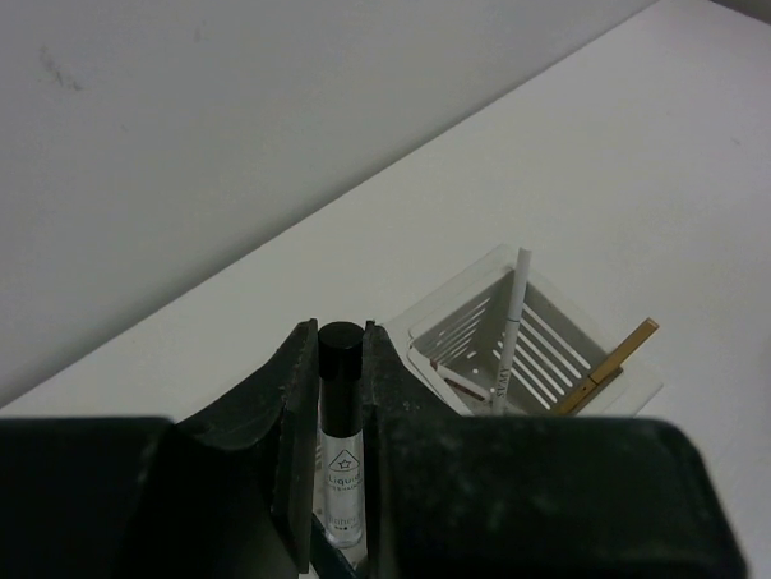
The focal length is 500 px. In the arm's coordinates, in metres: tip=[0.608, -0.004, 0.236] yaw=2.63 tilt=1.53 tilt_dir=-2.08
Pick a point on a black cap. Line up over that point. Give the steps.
Black cap: at (341, 336)
Where the gripper would land: (344, 335)
Error right in the picture: about -0.001 m
Error up in the picture: about -0.004 m
Picture right, in the arm's axes = (cos(yaw), sin(yaw)) = (cos(2.63), sin(2.63)) = (-0.872, 0.490)
Picture up, in the arm's axes = (-sin(yaw), cos(yaw)) = (-0.490, -0.872)
Move = error right * picture right + error up * picture up = -0.001 * (-0.872, 0.490) + (-0.004) * (-0.490, -0.872) = (0.003, 0.003) m
New position = tip + move = (0.608, -0.004) + (0.003, 0.003) = (0.611, -0.001) m
Distance to move = sqrt(0.003^2 + 0.003^2) = 0.004 m
Lined up before the move (within 0.02 m)? 0.004 < 0.02, so yes
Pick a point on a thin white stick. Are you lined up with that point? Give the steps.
Thin white stick: at (522, 265)
Where the gripper would land: (344, 335)
Error right in the picture: about 0.087 m
Error up in the picture: about 0.089 m
Picture right, in the arm's axes = (cos(yaw), sin(yaw)) = (cos(2.63), sin(2.63)) = (-0.872, 0.490)
Picture up, in the arm's axes = (-sin(yaw), cos(yaw)) = (-0.490, -0.872)
Move = error right * picture right + error up * picture up = 0.087 * (-0.872, 0.490) + 0.089 * (-0.490, -0.872) = (-0.119, -0.035) m
New position = tip + move = (0.608, -0.004) + (-0.119, -0.035) = (0.489, -0.039) m
Distance to move = sqrt((-0.119)^2 + (-0.035)^2) = 0.124 m
Lined up (within 0.02 m)? 0.124 >= 0.02, so no
